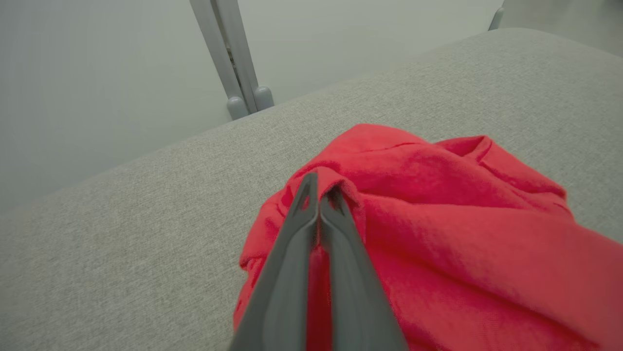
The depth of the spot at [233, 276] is 15.3 centimetres.
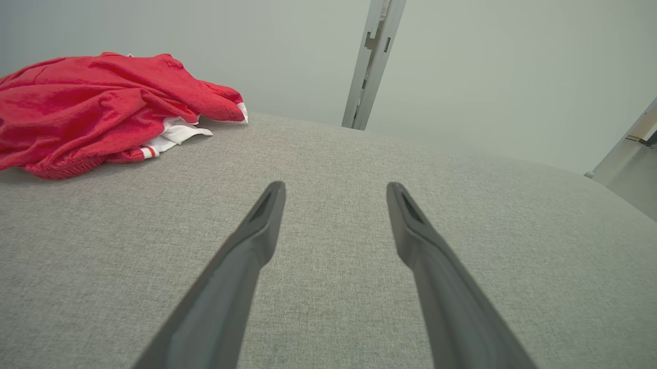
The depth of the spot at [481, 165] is 42.7 centimetres.
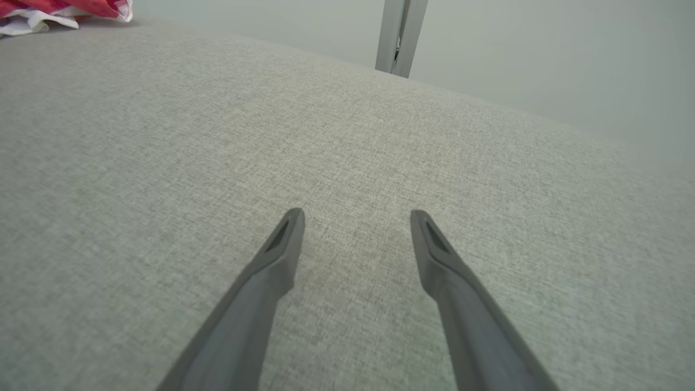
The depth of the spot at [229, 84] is 20.5 centimetres.
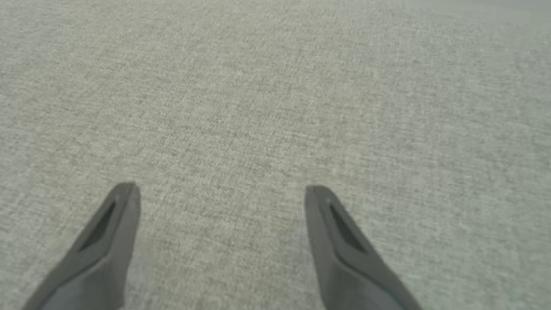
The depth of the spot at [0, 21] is 20.2 centimetres.
